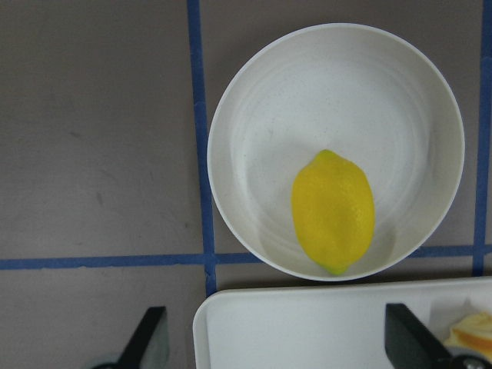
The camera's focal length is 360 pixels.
Query: Nudging the lemon so it sits further from the image's vertical centre line means moving it which way, right or left?
Result: right
Query: Would turning the camera to the left make the lemon drift toward the edge of the frame?
Result: yes
